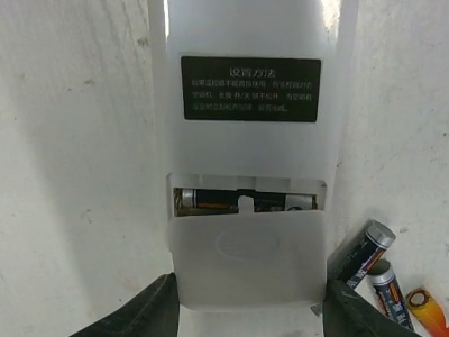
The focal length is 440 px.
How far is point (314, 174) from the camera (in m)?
0.130
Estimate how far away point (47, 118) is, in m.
0.141
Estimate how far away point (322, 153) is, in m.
0.127
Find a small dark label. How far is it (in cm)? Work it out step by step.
Pixel: (222, 88)
Opposite edges: (183, 87), (318, 91)
Span in the image = sqrt((318 - 183)^2 + (91 - 87)^2) = 135 px
Real span ≈ 3.6 cm
Distance = focal length * real span / span in the image = 440 * 3.6 / 135 = 11.7 cm
